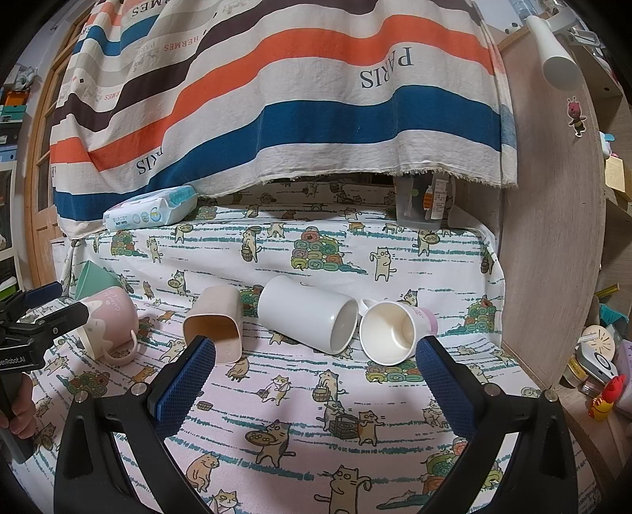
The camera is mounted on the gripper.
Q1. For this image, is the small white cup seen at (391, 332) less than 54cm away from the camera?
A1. yes

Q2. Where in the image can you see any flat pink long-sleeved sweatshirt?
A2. I can't tell, because I don't see any flat pink long-sleeved sweatshirt.

